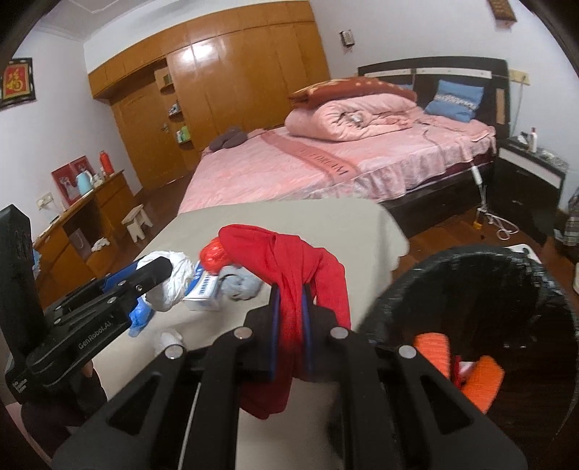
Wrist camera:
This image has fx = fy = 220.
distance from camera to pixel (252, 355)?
around 7.1 centimetres

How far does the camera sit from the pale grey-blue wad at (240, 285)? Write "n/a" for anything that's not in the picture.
around 28.5 centimetres

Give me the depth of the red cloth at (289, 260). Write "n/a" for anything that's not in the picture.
around 13.2 centimetres

